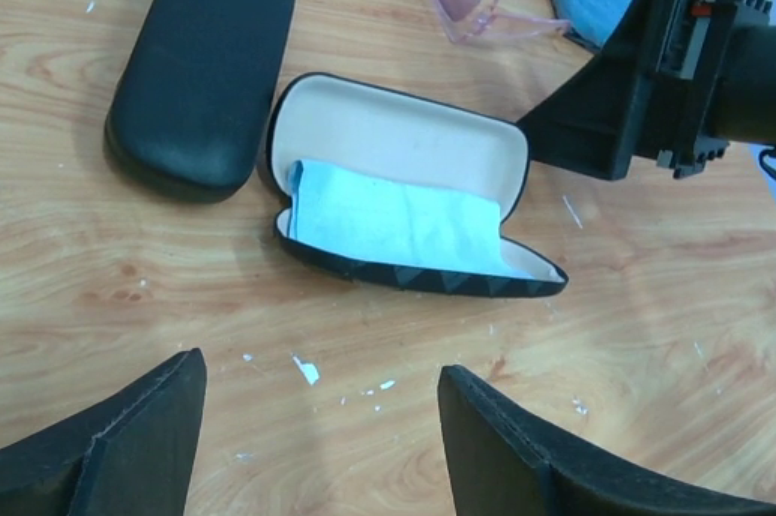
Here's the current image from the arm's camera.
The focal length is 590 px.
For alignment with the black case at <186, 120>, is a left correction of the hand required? Yes
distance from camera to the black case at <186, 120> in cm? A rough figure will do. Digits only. 23
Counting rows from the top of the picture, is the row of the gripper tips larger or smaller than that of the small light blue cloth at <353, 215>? Larger
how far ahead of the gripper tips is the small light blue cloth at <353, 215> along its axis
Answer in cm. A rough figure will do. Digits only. 13
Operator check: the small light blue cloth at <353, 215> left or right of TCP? right
